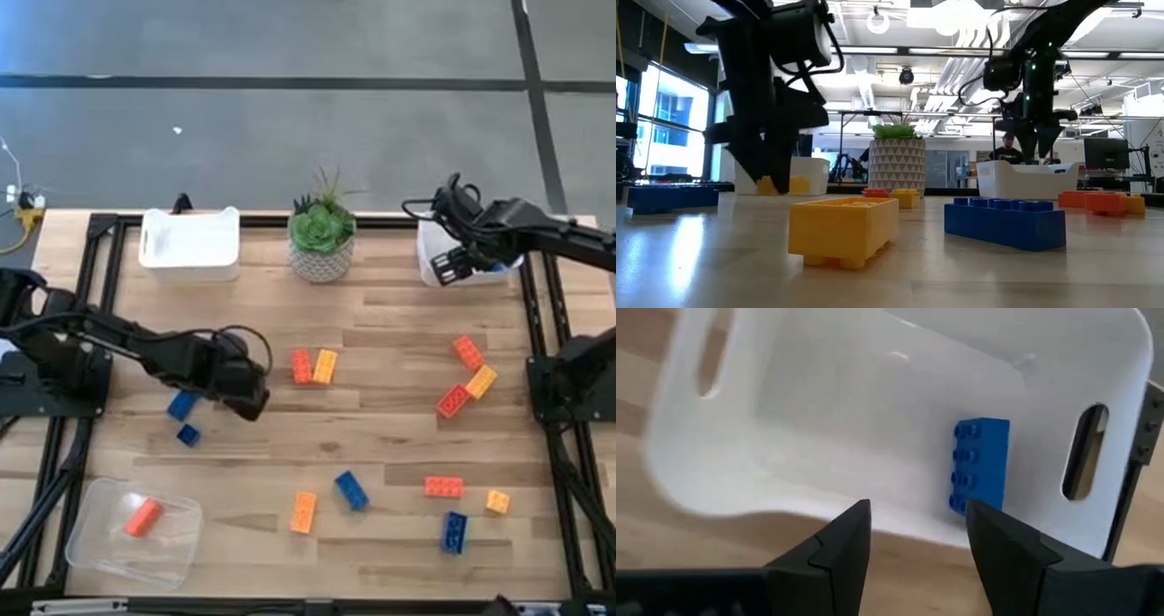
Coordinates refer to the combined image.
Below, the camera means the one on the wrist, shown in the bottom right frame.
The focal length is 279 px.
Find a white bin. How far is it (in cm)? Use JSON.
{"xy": [898, 402], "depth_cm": 19.7}
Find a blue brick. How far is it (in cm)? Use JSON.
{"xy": [980, 466], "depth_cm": 17.8}
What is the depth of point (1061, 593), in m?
0.055
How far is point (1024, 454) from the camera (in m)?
0.210
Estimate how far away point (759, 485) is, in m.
0.175
